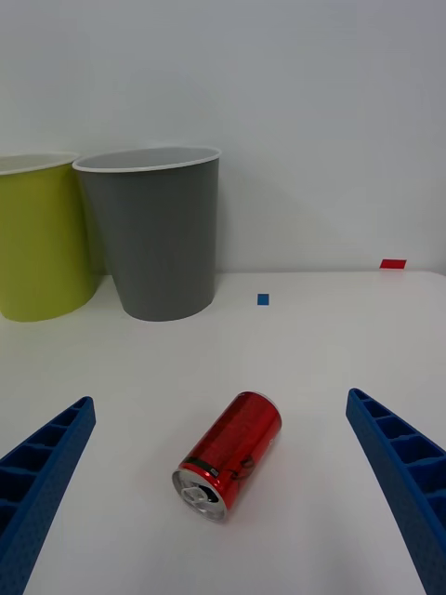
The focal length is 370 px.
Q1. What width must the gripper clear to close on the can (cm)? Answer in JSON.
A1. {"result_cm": 4.9}

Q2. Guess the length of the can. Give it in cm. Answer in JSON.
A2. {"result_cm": 11.3}

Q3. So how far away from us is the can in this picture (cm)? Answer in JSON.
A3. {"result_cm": 29.4}

